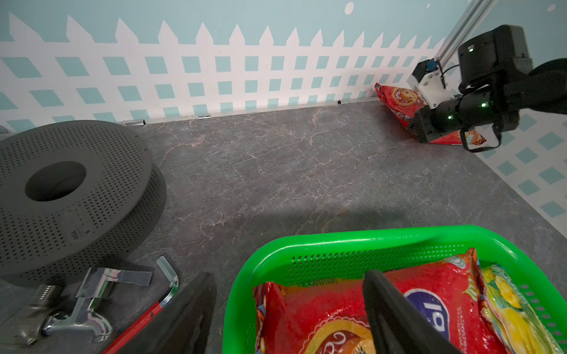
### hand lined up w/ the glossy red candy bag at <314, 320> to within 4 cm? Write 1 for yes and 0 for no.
0

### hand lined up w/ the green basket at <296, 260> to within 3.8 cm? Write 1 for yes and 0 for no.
0

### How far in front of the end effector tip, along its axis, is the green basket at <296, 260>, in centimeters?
About 9 cm.

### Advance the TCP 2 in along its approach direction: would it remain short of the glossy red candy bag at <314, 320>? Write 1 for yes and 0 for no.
0

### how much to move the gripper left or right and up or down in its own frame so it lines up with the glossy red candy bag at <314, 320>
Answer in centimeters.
Right by 2 cm; down by 7 cm.

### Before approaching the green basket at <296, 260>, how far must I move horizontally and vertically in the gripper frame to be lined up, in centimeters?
Right by 1 cm; down by 9 cm.

